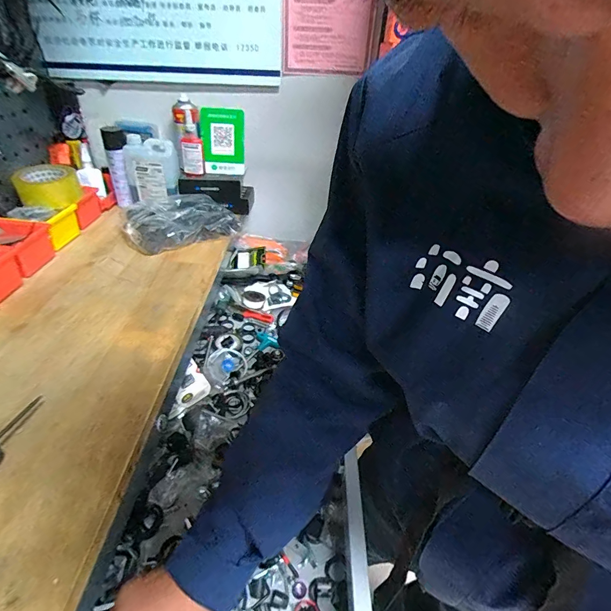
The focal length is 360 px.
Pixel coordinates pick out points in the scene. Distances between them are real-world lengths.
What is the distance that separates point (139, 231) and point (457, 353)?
0.74 meters

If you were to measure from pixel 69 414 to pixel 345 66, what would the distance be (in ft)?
2.93

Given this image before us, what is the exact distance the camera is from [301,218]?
3.507 ft

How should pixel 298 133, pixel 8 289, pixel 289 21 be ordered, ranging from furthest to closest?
pixel 298 133, pixel 289 21, pixel 8 289

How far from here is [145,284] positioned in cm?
71.0

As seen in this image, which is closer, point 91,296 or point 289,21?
point 91,296

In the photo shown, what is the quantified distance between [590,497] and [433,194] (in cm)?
18.7

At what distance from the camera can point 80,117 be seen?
885 mm

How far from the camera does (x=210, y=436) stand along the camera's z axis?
0.61 metres

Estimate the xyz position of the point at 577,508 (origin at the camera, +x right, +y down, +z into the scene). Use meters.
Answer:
(0.144, 0.107, 0.191)

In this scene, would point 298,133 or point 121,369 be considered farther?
point 298,133

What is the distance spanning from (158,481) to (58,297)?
0.37m

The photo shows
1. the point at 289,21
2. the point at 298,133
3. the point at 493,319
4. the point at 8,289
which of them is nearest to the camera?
the point at 493,319

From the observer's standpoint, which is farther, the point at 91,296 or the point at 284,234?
the point at 284,234

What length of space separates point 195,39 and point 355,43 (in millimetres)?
358

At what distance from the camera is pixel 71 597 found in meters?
0.33

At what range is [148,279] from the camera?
2.379ft

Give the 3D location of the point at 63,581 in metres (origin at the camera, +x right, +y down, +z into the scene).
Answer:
(-0.224, 0.254, 0.333)

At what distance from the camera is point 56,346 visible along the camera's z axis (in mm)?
557

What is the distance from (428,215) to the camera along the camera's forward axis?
0.24m

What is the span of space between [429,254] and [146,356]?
1.530 ft

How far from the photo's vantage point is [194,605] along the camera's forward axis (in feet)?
1.09

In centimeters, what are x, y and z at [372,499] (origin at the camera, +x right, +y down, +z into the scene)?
(8.9, 25.9, 48.2)
